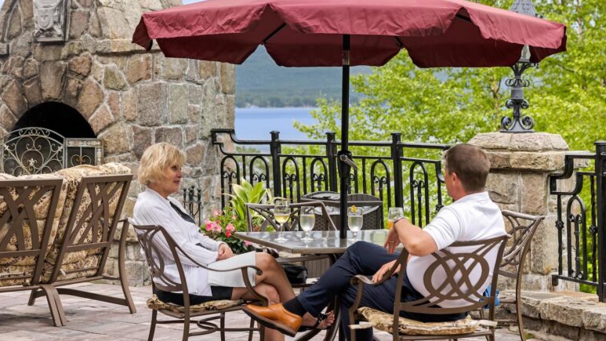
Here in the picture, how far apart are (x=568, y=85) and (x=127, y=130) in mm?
17172

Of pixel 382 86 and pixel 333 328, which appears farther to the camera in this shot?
pixel 382 86

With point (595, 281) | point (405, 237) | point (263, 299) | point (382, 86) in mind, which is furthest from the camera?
point (382, 86)

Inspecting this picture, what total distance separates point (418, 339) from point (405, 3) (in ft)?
5.25

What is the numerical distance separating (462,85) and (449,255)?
22065 mm

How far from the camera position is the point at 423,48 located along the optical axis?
642 centimetres

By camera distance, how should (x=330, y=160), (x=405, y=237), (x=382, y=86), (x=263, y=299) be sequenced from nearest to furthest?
(x=405, y=237), (x=263, y=299), (x=330, y=160), (x=382, y=86)

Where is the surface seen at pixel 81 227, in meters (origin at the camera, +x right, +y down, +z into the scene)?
(-1.58, 0.41, 7.10)

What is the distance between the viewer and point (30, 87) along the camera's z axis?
942 centimetres

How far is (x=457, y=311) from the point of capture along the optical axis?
183 inches

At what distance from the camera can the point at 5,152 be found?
31.5ft

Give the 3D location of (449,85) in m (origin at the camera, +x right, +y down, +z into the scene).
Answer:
(3.72, -2.17, 25.69)

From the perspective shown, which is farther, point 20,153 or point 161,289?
point 20,153

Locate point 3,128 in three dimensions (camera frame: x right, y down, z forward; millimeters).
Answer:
(-2903, -404, 9636)

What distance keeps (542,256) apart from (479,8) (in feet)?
8.12

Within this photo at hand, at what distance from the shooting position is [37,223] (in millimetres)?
6697

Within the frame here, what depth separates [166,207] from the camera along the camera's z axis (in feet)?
17.5

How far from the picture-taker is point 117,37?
29.4ft

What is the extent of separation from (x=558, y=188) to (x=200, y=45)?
8.91 feet

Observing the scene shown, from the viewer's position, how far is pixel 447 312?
4.64 m

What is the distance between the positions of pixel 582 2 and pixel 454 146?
64.2 ft

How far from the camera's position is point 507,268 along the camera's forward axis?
23.9ft

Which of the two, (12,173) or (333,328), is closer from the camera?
(333,328)
